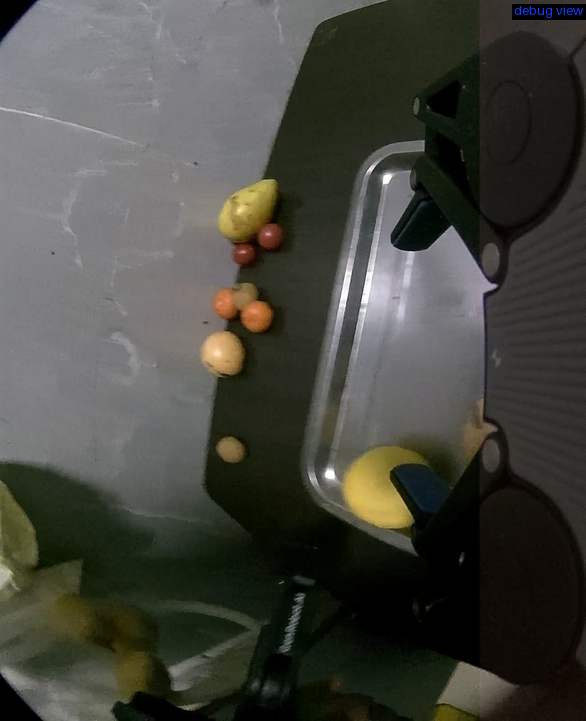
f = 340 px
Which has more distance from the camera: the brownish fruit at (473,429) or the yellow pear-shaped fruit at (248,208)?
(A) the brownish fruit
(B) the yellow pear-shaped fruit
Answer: B
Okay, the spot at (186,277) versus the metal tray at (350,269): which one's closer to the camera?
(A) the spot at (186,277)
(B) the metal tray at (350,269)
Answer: B
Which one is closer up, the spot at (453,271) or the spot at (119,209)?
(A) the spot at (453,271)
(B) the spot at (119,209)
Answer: A
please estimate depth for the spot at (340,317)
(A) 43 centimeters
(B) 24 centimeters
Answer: B
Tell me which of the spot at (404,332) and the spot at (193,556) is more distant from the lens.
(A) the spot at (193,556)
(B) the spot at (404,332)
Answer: A
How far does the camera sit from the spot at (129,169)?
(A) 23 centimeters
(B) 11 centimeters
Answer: A
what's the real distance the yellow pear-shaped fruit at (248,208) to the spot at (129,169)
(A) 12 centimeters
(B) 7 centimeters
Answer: A
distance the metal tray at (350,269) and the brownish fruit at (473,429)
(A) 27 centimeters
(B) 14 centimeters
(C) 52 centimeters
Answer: B
